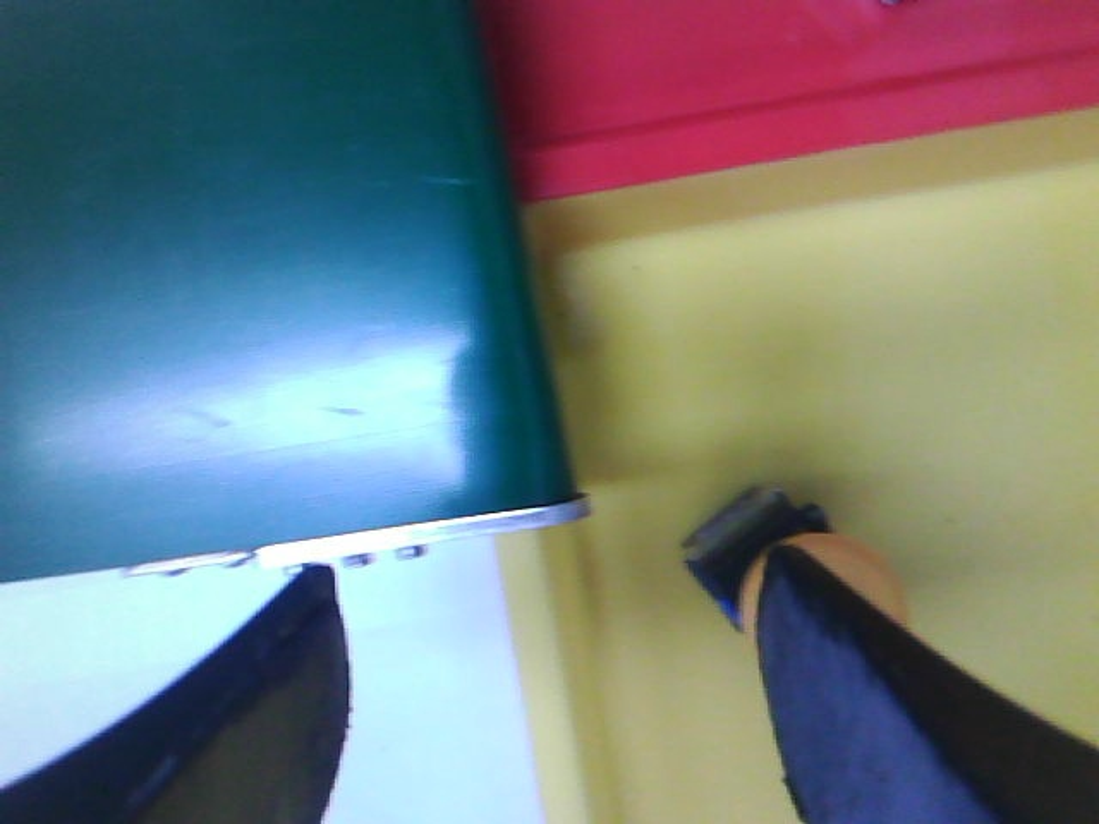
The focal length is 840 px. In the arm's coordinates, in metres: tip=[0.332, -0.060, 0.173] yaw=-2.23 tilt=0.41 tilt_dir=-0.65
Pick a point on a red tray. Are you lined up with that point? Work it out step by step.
Red tray: at (624, 93)
Going straight down, the gripper lands at: (563, 520)
Offset right in the image ≈ 0.022 m
Offset up in the image ≈ 0.132 m
Image right, in the arm's axes = (cos(yaw), sin(yaw)) = (cos(-2.23), sin(-2.23)) = (-0.612, -0.790)
Image up, in the arm's axes = (-sin(yaw), cos(yaw)) = (0.790, -0.612)
Move = offset right × image right + offset up × image up = 0.022 × (-0.612, -0.790) + 0.132 × (0.790, -0.612) = (0.091, -0.098) m
Goal = tip + move = (0.332, -0.060) + (0.091, -0.098) = (0.423, -0.158) m
Length of the move = √(0.091² + (-0.098)²) = 0.134 m
Lined up (within 0.02 m)? 0.134 ≥ 0.02, so no
